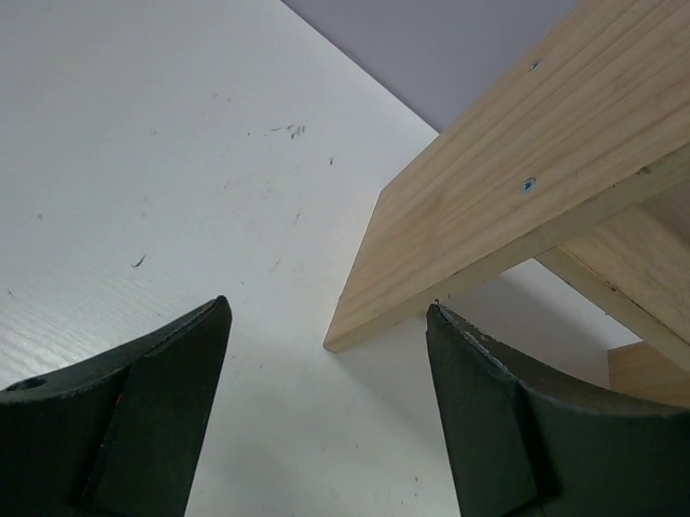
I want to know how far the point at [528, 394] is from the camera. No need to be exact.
7 cm.
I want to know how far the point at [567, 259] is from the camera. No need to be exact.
20 cm.
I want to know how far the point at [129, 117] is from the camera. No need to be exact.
35 cm.
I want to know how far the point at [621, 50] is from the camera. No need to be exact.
21 cm.
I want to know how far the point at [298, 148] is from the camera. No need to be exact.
43 cm.
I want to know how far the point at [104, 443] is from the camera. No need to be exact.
7 cm.
